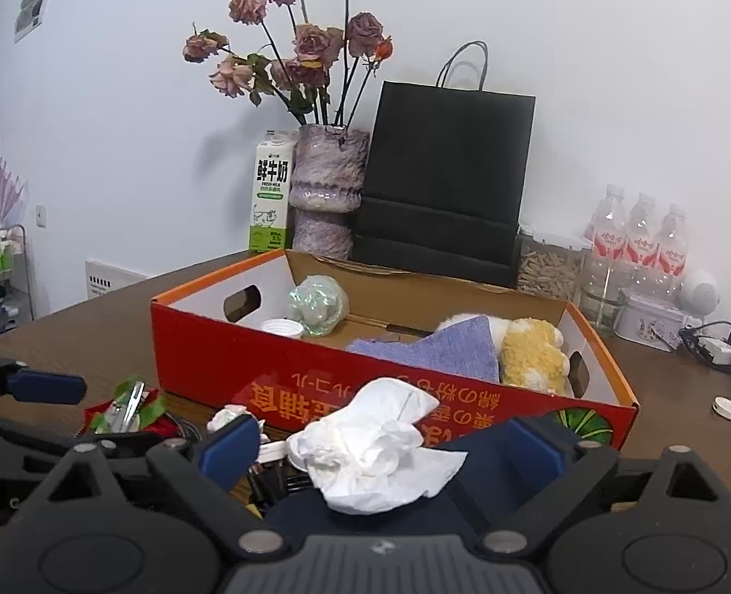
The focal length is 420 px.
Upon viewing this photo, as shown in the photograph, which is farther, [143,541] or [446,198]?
[446,198]

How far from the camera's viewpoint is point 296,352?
24.5 centimetres

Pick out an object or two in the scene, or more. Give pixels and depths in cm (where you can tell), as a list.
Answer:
- red cardboard box (328, 393): 24.8 cm
- black paper bag (443, 181): 62.4 cm
- crumpled white tissue (379, 443): 14.0 cm
- white cap (282, 329)
- yellow plush toy (532, 357): 31.7 cm
- purple cloth (440, 351): 37.2 cm

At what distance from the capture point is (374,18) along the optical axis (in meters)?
0.534

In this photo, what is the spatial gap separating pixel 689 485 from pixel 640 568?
0.130 feet

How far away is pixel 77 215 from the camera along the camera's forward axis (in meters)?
1.156

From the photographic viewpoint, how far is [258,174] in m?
0.743

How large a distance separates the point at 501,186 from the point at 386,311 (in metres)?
0.282

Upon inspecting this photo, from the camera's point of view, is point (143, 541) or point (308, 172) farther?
point (308, 172)

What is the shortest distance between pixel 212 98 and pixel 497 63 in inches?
25.33

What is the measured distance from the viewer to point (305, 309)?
0.413 m

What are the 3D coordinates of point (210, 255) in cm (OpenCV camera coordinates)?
(-37.6, -10.4, 96.4)

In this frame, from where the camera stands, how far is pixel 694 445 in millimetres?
278

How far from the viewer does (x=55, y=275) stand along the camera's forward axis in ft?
4.242

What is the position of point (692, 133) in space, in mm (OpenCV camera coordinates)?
(575, -306, 529)

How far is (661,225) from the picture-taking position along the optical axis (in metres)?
0.583

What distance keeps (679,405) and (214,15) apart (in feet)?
3.900

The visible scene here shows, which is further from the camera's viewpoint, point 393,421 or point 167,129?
point 167,129
